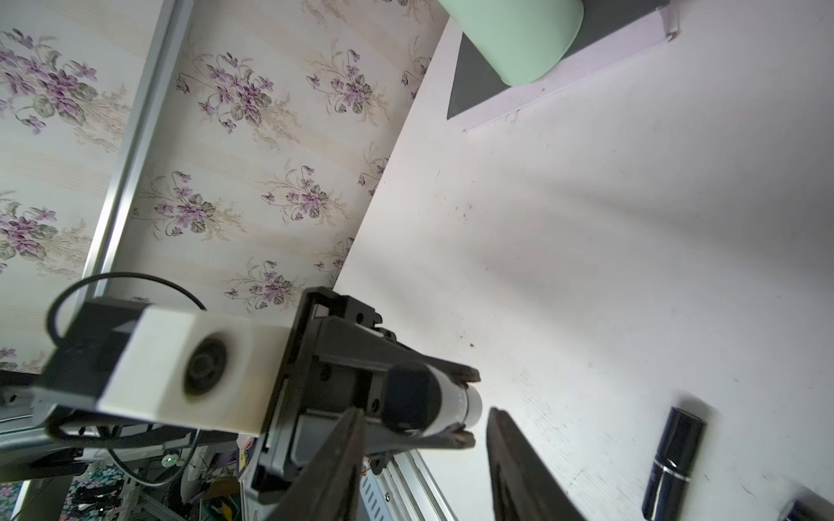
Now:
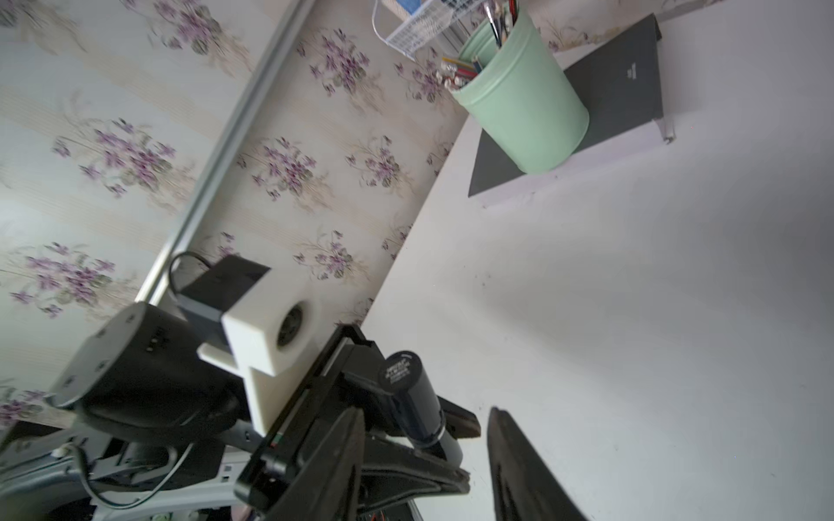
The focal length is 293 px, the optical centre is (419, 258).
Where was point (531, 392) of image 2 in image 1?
[510, 320]
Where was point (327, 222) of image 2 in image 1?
[294, 156]
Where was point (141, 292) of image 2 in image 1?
[94, 244]
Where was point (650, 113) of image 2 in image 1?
[653, 2]
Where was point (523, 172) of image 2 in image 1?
[507, 85]
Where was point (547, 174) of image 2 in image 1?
[533, 86]
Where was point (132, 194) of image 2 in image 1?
[54, 127]
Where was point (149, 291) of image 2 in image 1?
[101, 246]
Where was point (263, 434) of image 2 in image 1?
moved
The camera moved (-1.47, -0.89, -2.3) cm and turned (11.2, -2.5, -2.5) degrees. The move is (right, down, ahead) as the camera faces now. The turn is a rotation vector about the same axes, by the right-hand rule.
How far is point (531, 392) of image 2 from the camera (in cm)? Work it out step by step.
Same point in image 1: (510, 320)
Lens distortion: small, but non-square pixels can throw off triangulation
Estimated depth ~ 33.7 cm
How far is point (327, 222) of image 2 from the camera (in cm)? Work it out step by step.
Same point in image 1: (294, 156)
Lens distortion: small
Without the rotation = (294, 156) rotated by (-11.2, 2.5, 2.5) degrees = (317, 213)
Disparity in x = 317 - 327 = -10 px
Pixels from centre = 317 - 419 = -102 px
Depth = (focal length * move right - pixels from centre * move ahead) / disparity = (293 * (-1.47) - (-102) * (-2.3)) / (-10) = (-430.71 - 234.6) / (-10) = -665.31 / (-10) = 66.5 cm
